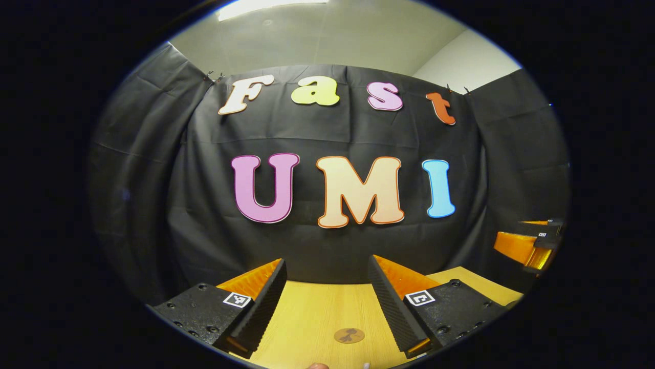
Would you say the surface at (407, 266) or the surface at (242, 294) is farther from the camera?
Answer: The surface at (407, 266)
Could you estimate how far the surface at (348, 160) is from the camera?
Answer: Approximately 61.2 cm
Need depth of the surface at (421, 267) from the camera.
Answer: Approximately 57.9 cm
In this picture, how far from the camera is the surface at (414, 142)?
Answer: Approximately 60.2 cm
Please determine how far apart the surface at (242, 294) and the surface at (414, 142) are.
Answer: Approximately 73.9 cm
